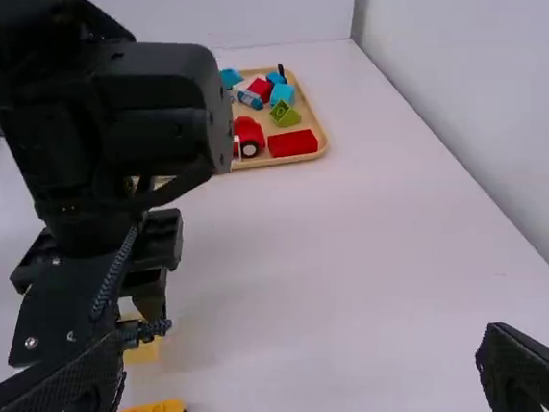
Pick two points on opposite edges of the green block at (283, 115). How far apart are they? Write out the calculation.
Actual size ~ 4.2 cm
Edges: (274, 107), (294, 124)
Size in the image = sqrt((294 - 274)**2 + (124 - 107)**2) = 26 px
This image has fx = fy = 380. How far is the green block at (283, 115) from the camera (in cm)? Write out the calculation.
Distance from the camera = focal length * actual size / size in the image = 380 * 4.2 / 26 = 61.4 cm
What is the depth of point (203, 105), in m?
0.186
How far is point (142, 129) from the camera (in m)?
0.188
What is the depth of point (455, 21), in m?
0.542
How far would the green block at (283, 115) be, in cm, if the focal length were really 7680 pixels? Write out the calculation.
Distance from the camera = focal length * actual size / size in the image = 7680 * 4.2 / 26 = 1240.6 cm
